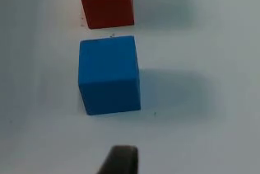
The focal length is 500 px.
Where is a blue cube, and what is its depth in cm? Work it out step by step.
Position in the image: (109, 75)
Edges: (104, 38), (112, 112)
Span in the image = sqrt((112 - 104)^2 + (112 - 38)^2) = 74 px
Physical span ≈ 6.6 cm
Distance from the camera = focal length * physical span / span in the image = 500 * 6.6 / 74 = 44.6 cm
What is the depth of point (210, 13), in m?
0.518
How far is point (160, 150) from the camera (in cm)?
42.5
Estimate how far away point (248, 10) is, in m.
0.519
